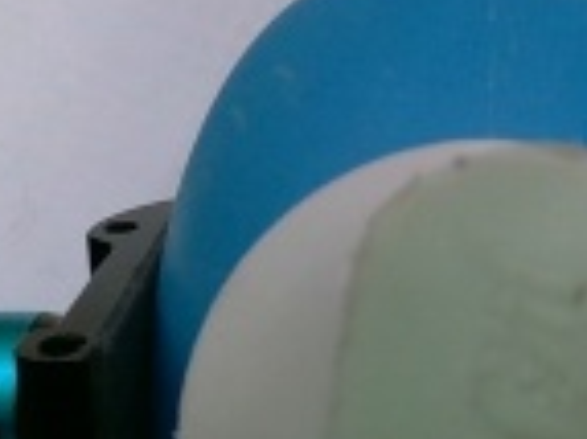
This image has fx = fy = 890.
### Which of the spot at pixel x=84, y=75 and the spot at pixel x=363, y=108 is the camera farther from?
The spot at pixel x=84, y=75

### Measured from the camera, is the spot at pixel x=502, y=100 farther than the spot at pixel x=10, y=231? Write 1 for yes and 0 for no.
0

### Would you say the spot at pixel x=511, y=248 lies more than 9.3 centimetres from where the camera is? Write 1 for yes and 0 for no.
0

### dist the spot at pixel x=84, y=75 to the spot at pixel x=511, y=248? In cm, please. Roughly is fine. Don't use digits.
Thirty-six centimetres

